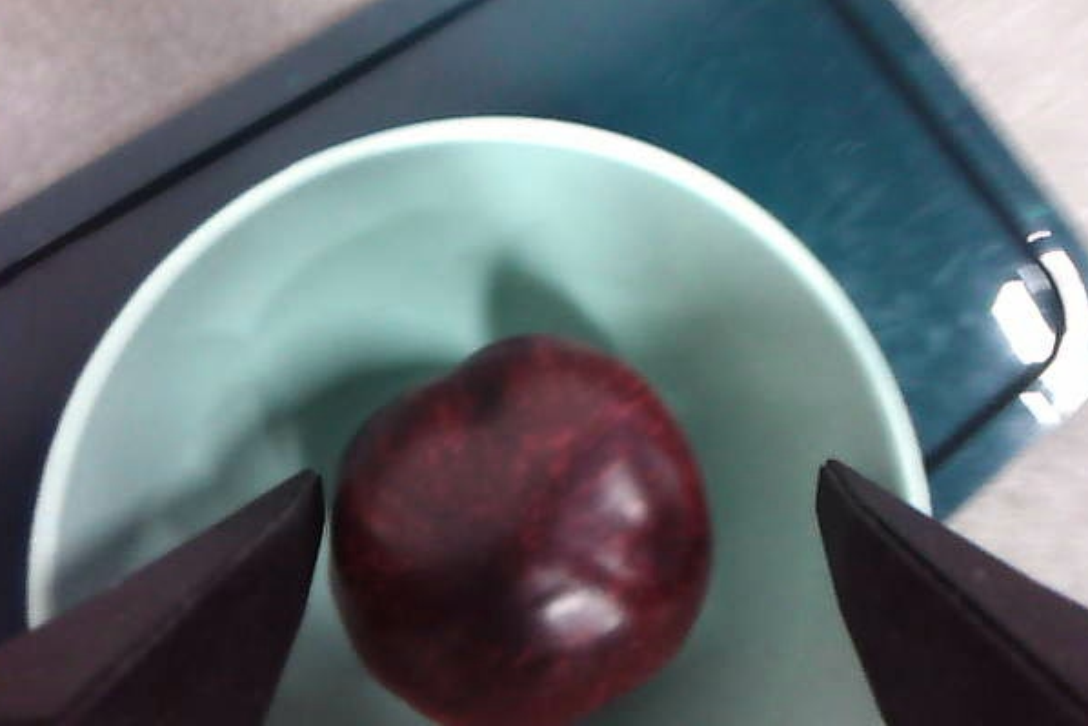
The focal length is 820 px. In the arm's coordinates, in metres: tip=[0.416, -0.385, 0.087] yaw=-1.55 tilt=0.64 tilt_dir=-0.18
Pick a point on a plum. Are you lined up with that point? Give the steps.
Plum: at (521, 526)
Spot straight below the gripper: (580, 488)
Offset right in the image ≈ -0.010 m
Offset up in the image ≈ -0.005 m
Image right, in the arm's axes = (cos(yaw), sin(yaw)) = (cos(-1.55), sin(-1.55)) = (0.021, -1.000)
Image up, in the arm's axes = (-sin(yaw), cos(yaw)) = (1.000, 0.021)
Move = offset right · image right + offset up · image up = -0.010 · (0.021, -1.000) + (-0.005) · (1.000, 0.021) = (-0.005, 0.010) m
Goal = tip + move = (0.416, -0.385) + (-0.005, 0.010) = (0.411, -0.375) m
Distance to move = √((-0.005)² + 0.010²) = 0.011 m
Lined up (within 0.02 m)? 0.011 < 0.02, so yes
